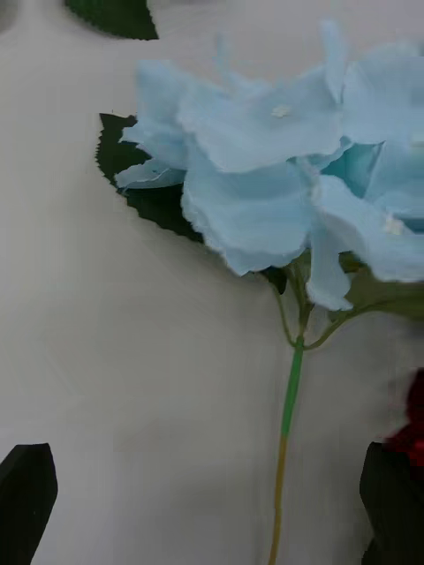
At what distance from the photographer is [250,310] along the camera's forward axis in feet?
0.565

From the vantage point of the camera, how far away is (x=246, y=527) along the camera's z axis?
0.168m

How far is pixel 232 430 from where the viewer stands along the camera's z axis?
169 millimetres

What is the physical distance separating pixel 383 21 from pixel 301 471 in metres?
0.240

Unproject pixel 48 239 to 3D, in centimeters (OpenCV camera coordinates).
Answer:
(-7.7, -2.1, 16.5)

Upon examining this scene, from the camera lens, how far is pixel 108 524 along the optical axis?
163 millimetres

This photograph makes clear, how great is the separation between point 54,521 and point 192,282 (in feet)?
0.427

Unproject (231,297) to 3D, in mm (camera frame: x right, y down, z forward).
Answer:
(11, 8, 172)

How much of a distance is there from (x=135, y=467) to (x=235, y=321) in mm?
85

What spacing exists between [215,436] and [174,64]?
0.614ft

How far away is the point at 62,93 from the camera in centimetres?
16.8

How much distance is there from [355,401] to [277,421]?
0.136 feet

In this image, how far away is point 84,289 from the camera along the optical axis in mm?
166

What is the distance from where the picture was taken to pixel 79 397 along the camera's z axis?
0.537 feet

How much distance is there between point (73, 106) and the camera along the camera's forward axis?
0.168 metres

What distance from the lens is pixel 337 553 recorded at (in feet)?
0.563

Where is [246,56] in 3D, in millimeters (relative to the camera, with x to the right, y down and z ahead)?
(19, -117, 177)

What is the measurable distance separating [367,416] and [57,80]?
0.750 ft
